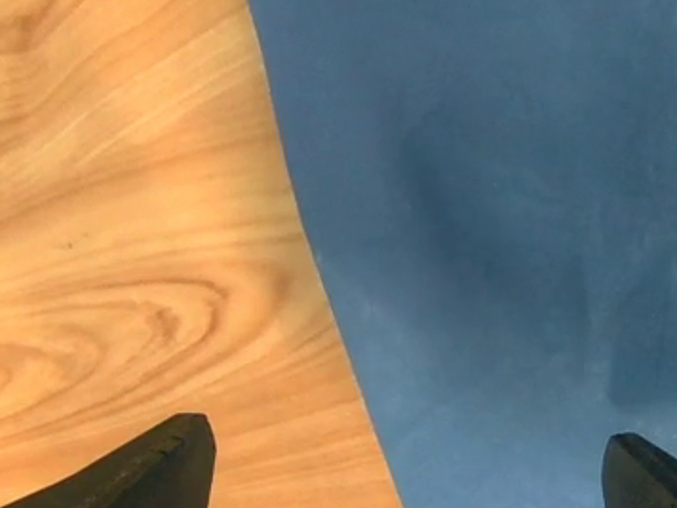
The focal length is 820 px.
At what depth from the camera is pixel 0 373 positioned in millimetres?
225

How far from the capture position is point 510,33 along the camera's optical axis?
0.439 feet

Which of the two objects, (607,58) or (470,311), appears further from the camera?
(470,311)

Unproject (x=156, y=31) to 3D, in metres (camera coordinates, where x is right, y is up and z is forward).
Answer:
(-0.033, 0.041, 0.161)

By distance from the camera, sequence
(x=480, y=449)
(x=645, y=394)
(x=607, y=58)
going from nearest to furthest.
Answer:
1. (x=607, y=58)
2. (x=645, y=394)
3. (x=480, y=449)

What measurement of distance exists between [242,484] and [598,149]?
4.88 inches

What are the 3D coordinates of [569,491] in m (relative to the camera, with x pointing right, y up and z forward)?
(0.049, -0.050, 0.166)

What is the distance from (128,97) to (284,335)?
0.190ft

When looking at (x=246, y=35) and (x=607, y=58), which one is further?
(x=246, y=35)

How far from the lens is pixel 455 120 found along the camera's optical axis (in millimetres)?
143

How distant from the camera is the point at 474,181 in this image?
0.146 m

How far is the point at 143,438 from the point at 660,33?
103 millimetres

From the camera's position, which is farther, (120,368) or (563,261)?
(120,368)

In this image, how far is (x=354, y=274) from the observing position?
164mm

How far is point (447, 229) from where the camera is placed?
152 millimetres

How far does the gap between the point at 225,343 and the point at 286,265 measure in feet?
0.092

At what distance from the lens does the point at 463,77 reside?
140mm

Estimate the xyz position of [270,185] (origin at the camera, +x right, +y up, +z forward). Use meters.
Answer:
(-0.013, 0.013, 0.166)

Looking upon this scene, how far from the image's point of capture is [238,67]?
15.8cm

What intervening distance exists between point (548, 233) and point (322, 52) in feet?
0.167

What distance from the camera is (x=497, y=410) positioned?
16.4cm

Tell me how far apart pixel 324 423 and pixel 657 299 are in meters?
0.081

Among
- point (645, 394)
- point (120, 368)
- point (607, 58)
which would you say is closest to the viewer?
point (607, 58)
